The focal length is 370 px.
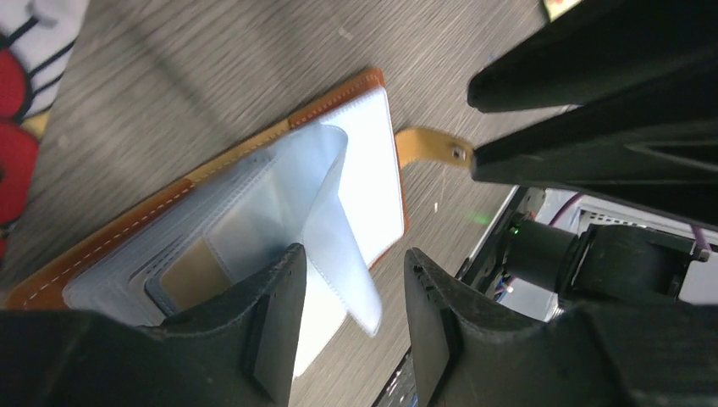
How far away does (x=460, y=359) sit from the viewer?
0.064 m

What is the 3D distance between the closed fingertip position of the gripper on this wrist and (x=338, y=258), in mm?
13

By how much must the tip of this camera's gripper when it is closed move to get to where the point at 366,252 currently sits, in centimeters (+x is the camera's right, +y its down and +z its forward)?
(0.6, 0.6, 3.5)

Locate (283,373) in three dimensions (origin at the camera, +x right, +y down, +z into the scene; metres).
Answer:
(-0.022, 0.048, 0.104)

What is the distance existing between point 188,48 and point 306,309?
109 mm

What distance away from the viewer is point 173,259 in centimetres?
10.5

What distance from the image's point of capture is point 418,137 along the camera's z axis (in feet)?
0.696

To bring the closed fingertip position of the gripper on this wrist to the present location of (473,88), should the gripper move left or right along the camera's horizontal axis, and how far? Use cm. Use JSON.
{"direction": "right", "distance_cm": 3.5}

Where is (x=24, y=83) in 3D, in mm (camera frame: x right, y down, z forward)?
(-78, -28, 84)

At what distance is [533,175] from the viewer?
0.093 metres

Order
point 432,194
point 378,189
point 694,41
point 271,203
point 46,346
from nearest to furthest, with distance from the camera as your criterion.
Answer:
point 46,346, point 694,41, point 271,203, point 378,189, point 432,194

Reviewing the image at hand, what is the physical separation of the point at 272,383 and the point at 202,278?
1.60 inches

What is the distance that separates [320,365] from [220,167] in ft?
0.460

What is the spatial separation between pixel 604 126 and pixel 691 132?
0.013 metres

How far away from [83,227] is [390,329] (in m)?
0.210

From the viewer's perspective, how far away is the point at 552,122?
8.1 cm

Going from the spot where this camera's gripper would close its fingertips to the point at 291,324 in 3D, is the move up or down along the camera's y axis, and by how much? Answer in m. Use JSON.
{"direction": "down", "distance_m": 0.019}

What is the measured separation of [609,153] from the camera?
78 millimetres

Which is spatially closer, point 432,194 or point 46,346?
point 46,346

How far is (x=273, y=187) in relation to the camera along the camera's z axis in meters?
0.131

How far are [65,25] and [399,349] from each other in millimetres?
277

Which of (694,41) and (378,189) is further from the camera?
(378,189)

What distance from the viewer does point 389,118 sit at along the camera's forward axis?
0.584ft

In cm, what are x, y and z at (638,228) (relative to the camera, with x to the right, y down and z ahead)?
(23.5, 1.9, 30.4)

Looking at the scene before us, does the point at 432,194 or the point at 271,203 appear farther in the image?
the point at 432,194

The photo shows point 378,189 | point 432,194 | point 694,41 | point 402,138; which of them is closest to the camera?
point 694,41

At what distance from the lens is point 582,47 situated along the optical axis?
0.084 m
